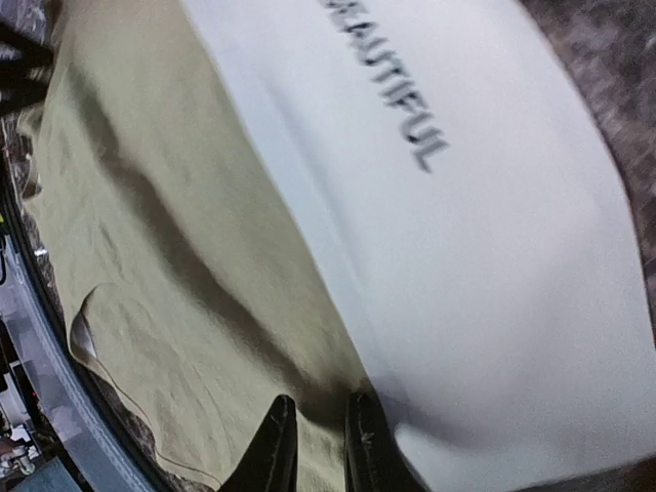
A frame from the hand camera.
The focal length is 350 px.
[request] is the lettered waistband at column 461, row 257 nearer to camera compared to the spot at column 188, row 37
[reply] Yep.
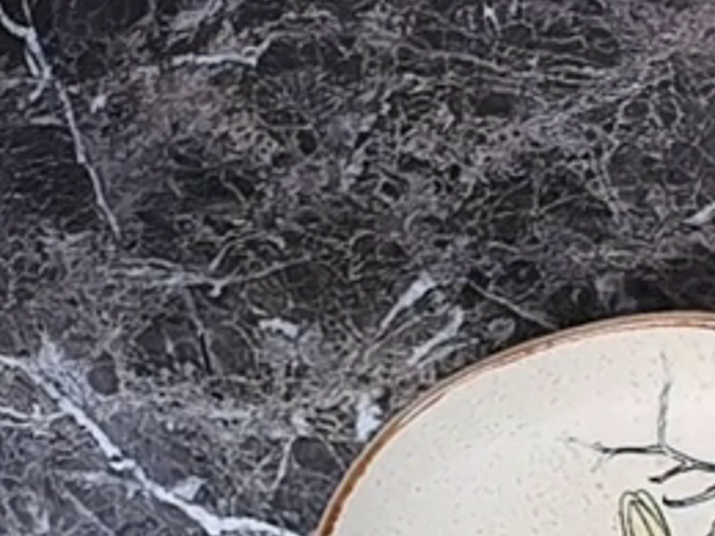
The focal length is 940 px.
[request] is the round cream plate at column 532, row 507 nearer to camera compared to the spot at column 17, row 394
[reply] Yep.
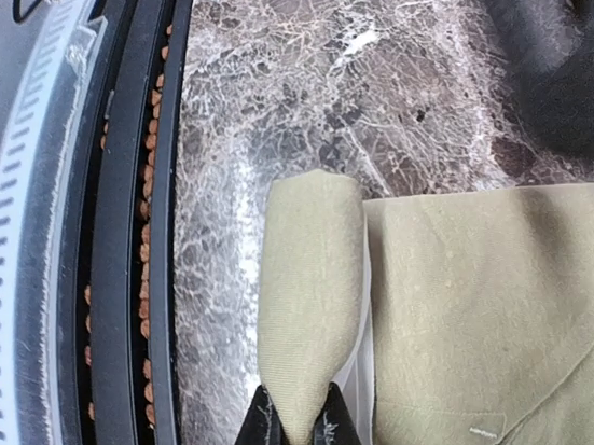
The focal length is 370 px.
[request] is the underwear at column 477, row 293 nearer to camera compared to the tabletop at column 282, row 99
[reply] Yep.
